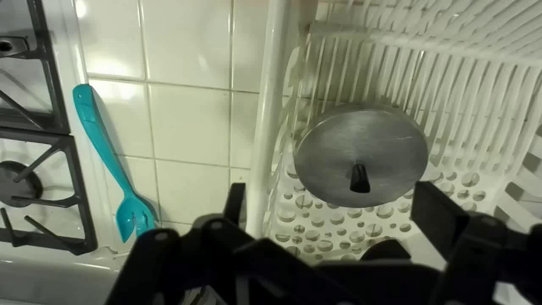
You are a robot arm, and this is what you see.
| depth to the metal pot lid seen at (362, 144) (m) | 0.36 |
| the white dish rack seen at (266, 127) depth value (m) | 0.30 |
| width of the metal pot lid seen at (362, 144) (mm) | 155 |
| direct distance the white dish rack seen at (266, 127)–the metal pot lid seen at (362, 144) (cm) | 12 |
